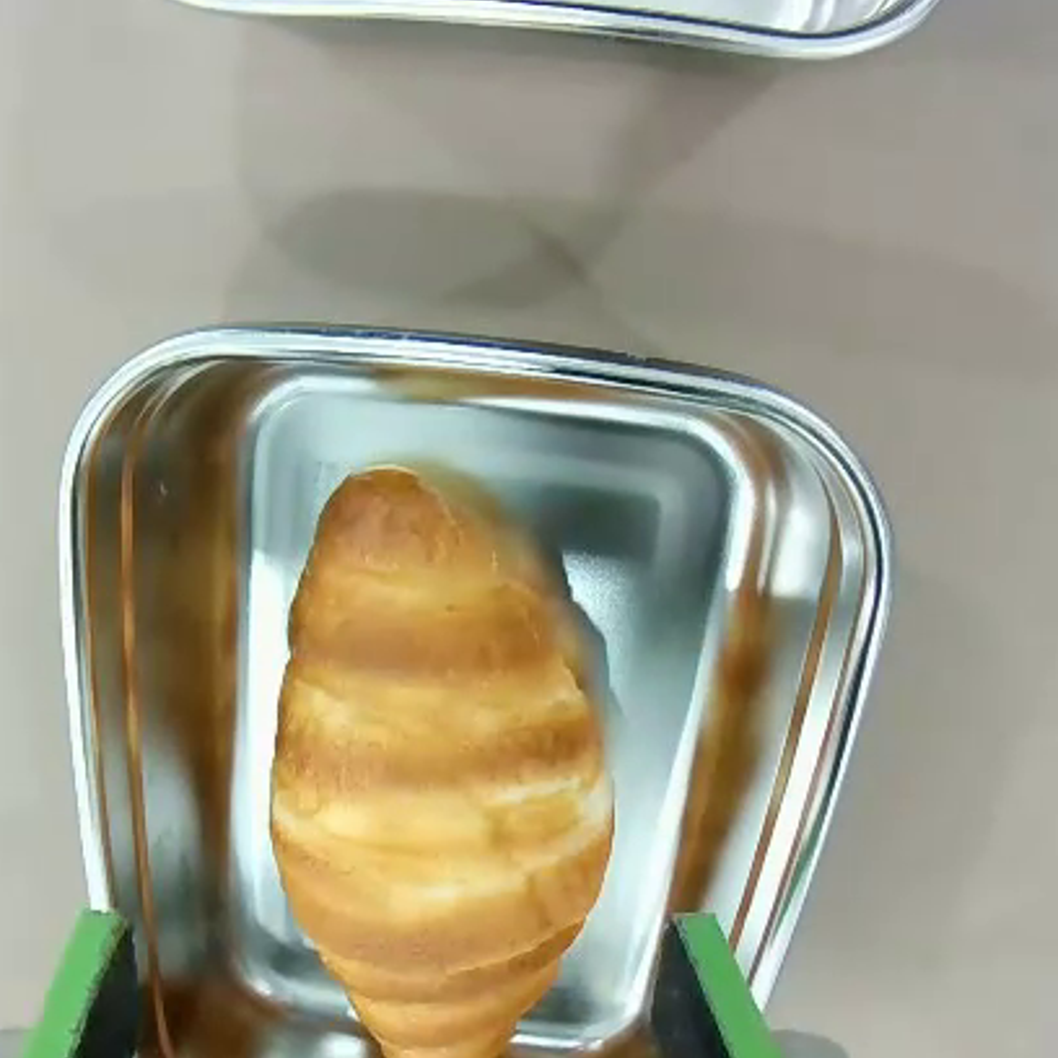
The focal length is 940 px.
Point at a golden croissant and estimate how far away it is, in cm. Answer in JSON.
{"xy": [442, 766], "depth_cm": 16.3}
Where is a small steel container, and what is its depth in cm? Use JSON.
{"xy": [110, 504], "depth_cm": 14.8}
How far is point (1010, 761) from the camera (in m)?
0.186
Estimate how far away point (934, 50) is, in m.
0.134
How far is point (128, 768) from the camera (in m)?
0.170
